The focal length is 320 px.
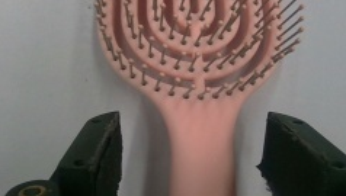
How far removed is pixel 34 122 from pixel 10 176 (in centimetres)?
2.1

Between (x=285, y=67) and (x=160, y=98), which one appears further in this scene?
(x=285, y=67)

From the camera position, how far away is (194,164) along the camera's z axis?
95 millimetres

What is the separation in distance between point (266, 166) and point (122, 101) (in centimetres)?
5.8

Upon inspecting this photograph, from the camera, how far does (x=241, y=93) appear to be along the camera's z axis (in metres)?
0.103

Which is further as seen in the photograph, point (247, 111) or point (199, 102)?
point (247, 111)

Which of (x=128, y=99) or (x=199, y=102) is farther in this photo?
(x=128, y=99)

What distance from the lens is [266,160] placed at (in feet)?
0.301

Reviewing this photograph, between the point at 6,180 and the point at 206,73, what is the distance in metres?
0.082

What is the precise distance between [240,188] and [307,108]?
4.1cm

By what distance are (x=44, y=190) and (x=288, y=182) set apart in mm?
58

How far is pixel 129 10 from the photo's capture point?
11.4 centimetres

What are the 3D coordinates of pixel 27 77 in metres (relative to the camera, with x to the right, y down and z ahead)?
(-0.056, -0.008, 0.120)

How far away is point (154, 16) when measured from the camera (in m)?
0.112

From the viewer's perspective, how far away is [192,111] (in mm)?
100

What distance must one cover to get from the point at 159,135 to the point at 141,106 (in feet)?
0.043

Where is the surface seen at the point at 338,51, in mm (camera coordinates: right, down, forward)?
(66, -19, 129)

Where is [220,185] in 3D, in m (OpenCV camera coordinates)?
(0.014, 0.026, 0.093)

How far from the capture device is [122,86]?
12.1 cm

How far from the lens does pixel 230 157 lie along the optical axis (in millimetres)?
97

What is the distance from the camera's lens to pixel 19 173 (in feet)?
0.371
